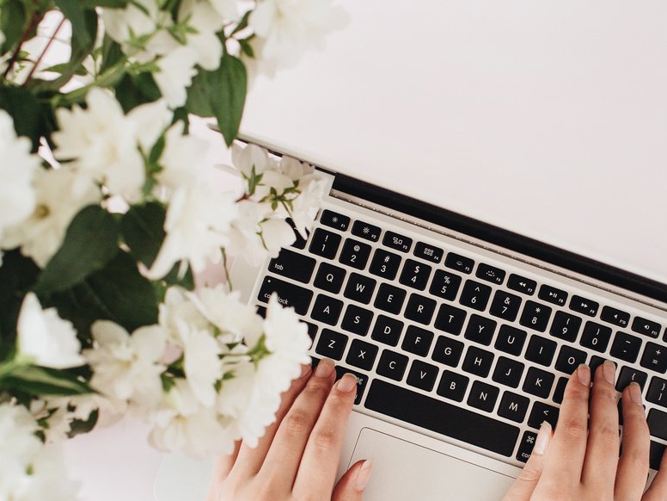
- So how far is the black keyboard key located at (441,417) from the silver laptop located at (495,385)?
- 0.038 metres
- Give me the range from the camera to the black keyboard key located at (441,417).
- 0.674 metres
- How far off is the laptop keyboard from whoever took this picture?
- 0.673 metres
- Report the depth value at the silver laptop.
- 0.677 metres
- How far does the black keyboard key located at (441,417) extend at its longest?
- 0.095 metres
